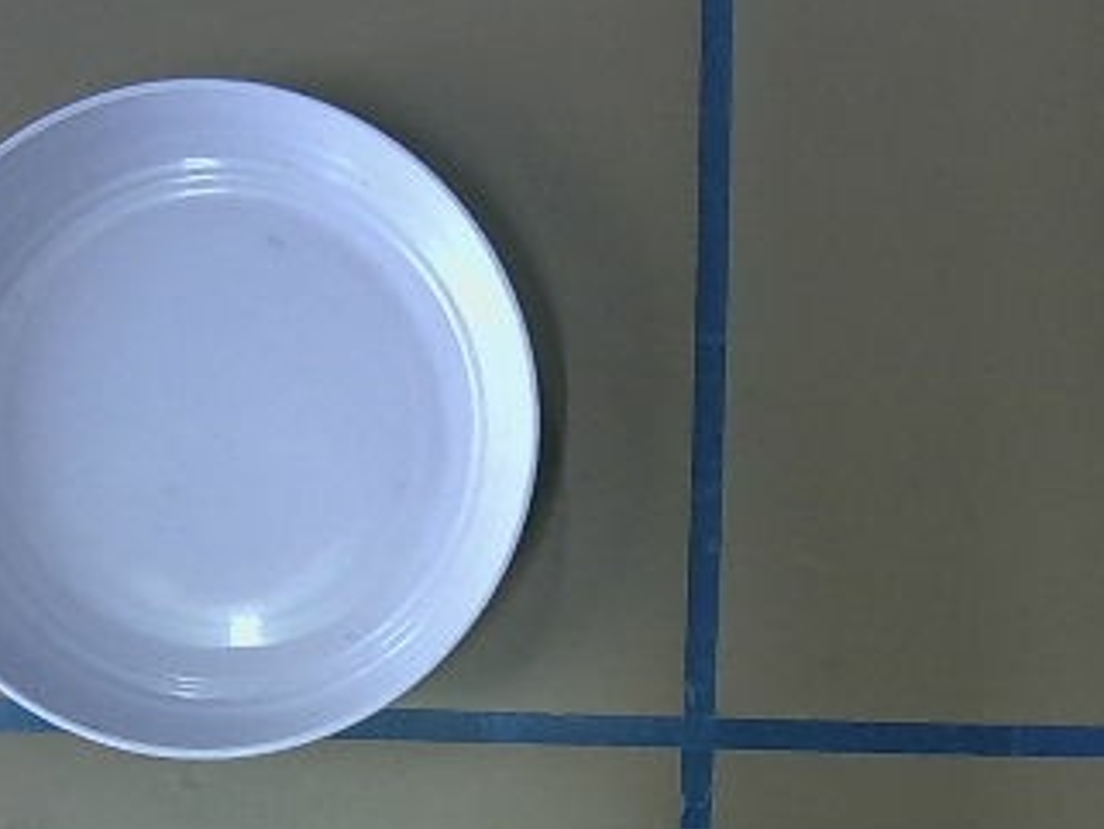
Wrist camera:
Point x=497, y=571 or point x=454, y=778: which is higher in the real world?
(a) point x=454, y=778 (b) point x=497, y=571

b

